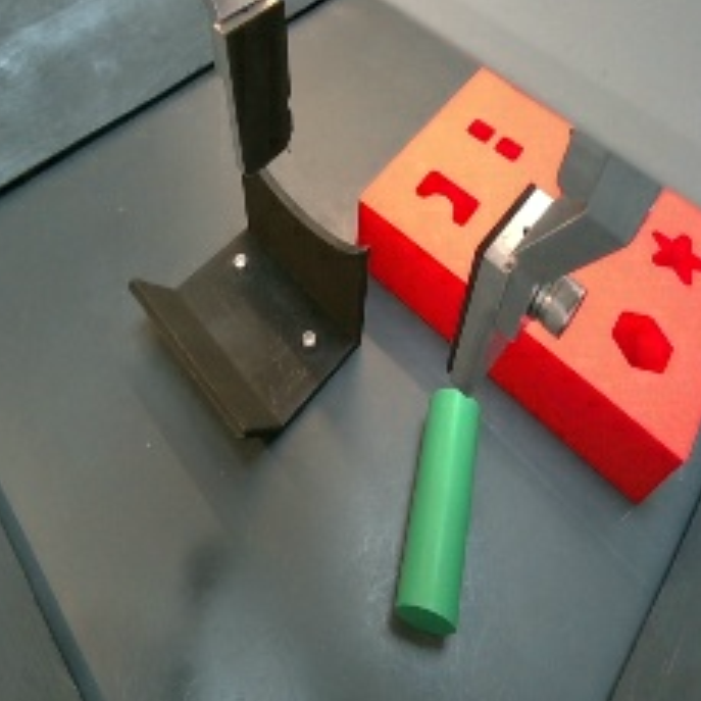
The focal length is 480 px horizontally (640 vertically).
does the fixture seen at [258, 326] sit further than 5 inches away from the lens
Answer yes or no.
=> Yes
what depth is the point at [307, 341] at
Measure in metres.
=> That's 0.327 metres.
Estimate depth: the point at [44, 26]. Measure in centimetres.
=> I'd estimate 39.7 centimetres.
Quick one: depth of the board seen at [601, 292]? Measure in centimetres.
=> About 31.0 centimetres from the camera.
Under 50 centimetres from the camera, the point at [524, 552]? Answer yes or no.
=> Yes
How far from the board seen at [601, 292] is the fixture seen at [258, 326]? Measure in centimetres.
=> That's roughly 22.8 centimetres.
